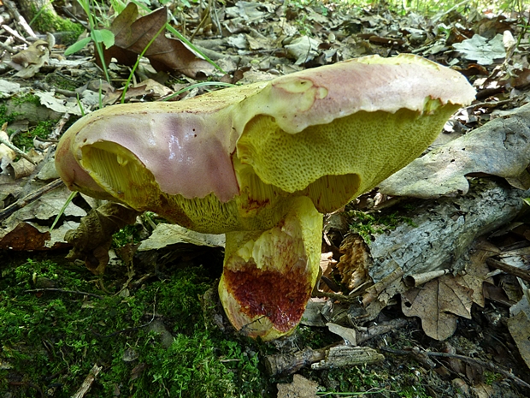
Operator: Not the length, the width: how wide is the mushroom stem at pixel (272,272)?
Robot: The breadth of the mushroom stem at pixel (272,272) is about 3.3cm.
Operator: width check, the weathered log at pixel (438,237) vs 1cm: is it wider
Yes or no?
Robot: yes
Operator: Figure out the length of the decaying wood at pixel (320,359).
Robot: The longest measurement of the decaying wood at pixel (320,359) is around 4.0cm.
Operator: What's farther from the viewpoint: the dry leaf at pixel (157,49) or the weathered log at pixel (438,237)?
Robot: Of the pair the dry leaf at pixel (157,49) and the weathered log at pixel (438,237), the one farther out is the dry leaf.
Operator: Please determine how far apart the dry leaf at pixel (157,49) and the weathered log at pixel (438,237) are.
Robot: The Euclidean distance from the dry leaf at pixel (157,49) to the weathered log at pixel (438,237) measures 22.1cm.
